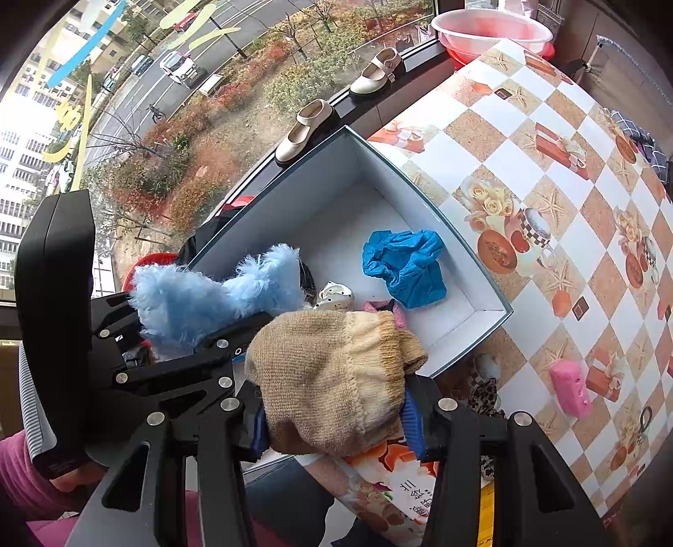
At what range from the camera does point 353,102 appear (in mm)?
699

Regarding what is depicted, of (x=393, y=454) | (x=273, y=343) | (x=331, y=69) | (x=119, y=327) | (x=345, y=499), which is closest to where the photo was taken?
(x=273, y=343)

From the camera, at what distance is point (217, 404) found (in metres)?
0.076

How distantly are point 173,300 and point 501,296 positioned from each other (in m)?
0.208

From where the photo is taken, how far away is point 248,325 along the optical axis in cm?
15.5

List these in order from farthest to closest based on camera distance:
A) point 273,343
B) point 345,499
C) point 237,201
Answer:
point 237,201, point 345,499, point 273,343

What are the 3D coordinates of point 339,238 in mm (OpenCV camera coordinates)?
(0, -55, 289)

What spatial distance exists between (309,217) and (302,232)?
0.020m

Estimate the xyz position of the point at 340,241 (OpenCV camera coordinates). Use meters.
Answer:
(0.001, -0.052, 0.289)

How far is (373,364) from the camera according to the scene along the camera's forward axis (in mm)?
87

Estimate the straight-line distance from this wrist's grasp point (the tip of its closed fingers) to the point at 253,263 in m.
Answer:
0.091

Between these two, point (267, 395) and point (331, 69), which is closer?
point (267, 395)

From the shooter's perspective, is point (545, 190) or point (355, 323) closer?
point (355, 323)

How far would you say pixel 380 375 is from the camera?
85mm

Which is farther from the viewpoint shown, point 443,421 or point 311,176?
point 311,176

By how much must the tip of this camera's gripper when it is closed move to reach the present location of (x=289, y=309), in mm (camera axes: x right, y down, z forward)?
(-37, -21, 55)

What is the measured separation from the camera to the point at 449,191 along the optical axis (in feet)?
0.862

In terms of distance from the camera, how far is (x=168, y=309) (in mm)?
122

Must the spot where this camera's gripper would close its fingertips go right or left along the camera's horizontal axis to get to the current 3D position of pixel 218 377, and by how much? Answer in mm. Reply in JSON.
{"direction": "left", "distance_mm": 62}

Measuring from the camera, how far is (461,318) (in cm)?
24.8

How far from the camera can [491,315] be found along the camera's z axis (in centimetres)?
18.1

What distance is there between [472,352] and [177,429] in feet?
0.870

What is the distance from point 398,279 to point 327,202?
13.0cm

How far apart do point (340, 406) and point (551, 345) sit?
10.83 inches

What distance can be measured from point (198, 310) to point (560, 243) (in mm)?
358

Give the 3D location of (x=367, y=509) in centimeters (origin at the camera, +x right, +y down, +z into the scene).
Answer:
(3.8, 29.3, 24.8)

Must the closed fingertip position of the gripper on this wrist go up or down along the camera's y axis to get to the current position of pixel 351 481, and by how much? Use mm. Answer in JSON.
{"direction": "down", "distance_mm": 207}
